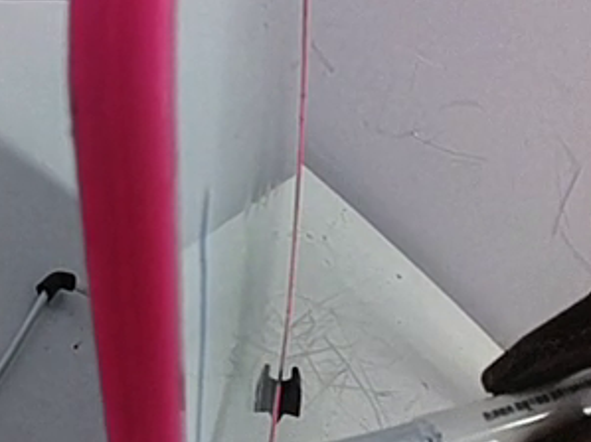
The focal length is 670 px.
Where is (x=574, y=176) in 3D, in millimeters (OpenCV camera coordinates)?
(326, -54, 743)

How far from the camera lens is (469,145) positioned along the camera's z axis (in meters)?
0.773

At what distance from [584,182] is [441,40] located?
23.0 cm

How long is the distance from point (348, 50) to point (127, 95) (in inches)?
30.67

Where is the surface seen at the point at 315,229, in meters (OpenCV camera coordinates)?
(0.020, 0.009, 0.677)

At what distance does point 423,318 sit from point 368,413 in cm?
22.3

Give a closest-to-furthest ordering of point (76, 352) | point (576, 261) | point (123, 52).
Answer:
point (123, 52), point (76, 352), point (576, 261)

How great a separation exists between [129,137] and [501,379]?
0.271ft

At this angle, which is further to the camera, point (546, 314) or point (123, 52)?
point (546, 314)

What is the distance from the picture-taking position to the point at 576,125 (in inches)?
28.73

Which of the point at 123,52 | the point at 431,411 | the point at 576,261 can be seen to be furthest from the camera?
the point at 576,261

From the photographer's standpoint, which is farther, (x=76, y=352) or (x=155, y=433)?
(x=76, y=352)

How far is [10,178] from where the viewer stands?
421mm

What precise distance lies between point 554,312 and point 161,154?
818mm

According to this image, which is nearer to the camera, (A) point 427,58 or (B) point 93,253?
(B) point 93,253

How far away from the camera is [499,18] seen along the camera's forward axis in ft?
2.390

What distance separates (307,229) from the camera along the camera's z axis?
668mm

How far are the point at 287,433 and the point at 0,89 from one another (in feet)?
1.136

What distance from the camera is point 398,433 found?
0.297 feet

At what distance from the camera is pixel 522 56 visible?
0.731m

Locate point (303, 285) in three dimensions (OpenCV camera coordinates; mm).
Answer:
(7, 54, 569)

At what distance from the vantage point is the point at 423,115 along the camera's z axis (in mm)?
782

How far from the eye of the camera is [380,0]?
2.511 feet
